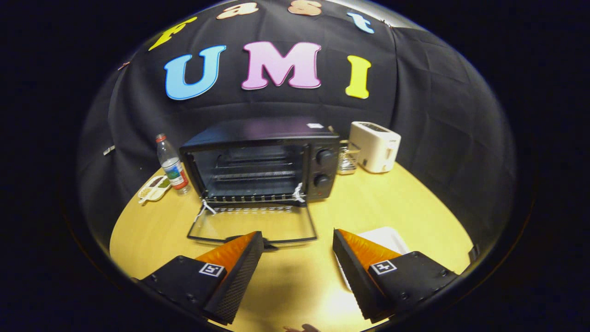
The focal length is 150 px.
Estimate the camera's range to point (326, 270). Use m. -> Around 0.212 m.
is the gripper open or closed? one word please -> open
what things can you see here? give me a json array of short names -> ["toaster oven", "white toaster", "plastic bottle", "table", "colorful letters", "black curtain", "gripper fingers"]
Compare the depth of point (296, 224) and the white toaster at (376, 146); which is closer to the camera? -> Point (296, 224).
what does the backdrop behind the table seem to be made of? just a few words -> black fabric
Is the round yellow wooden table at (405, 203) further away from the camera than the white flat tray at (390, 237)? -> Yes.
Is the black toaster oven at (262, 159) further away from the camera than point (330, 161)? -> Yes.
